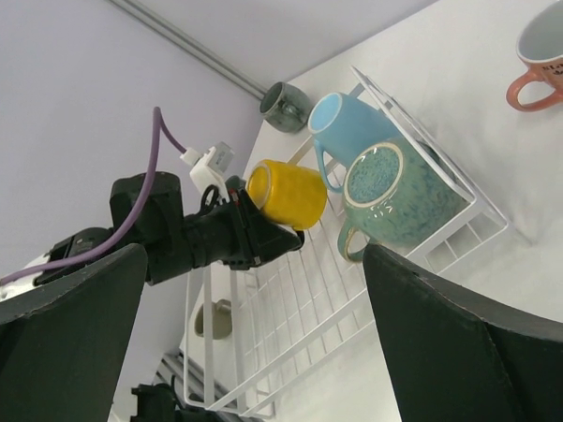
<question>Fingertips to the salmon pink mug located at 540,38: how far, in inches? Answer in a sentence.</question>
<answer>Right now, the salmon pink mug located at 540,38 is 14.2 in from the gripper tips.</answer>
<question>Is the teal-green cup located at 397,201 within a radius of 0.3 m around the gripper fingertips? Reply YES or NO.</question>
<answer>YES.</answer>
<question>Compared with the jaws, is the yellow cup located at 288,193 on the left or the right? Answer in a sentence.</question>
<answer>Measured against the claw, the yellow cup located at 288,193 lies right.</answer>
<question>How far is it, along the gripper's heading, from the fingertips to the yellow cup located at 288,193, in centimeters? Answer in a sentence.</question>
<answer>The approach-axis offset between the TCP and the yellow cup located at 288,193 is 22.4 cm.</answer>
